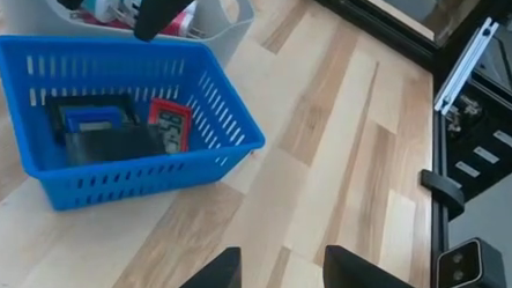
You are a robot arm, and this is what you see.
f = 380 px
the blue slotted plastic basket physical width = 152 mm.
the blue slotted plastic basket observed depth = 260 mm.
